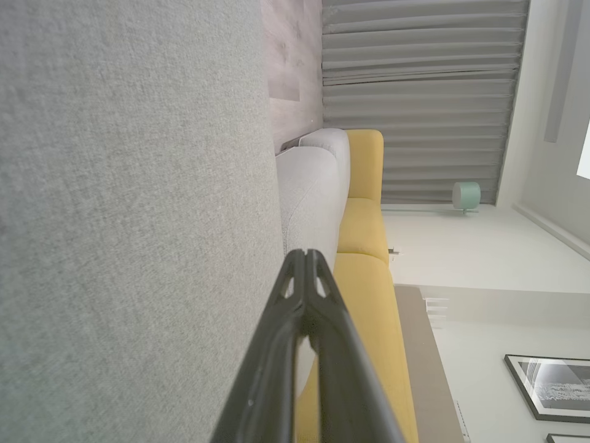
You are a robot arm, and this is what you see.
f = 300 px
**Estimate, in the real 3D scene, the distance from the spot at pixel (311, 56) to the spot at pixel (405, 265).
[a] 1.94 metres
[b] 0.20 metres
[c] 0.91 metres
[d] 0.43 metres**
a

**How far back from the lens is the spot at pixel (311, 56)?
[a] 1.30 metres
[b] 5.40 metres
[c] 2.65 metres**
c

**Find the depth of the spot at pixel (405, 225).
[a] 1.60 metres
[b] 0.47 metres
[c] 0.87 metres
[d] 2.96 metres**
d

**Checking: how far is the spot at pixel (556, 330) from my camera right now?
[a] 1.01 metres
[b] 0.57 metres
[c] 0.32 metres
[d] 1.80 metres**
d

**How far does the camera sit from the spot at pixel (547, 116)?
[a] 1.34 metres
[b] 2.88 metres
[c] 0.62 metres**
b

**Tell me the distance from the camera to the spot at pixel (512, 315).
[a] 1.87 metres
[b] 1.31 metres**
a

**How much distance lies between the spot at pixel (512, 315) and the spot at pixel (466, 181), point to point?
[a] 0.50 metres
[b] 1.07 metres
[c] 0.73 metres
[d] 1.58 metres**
d

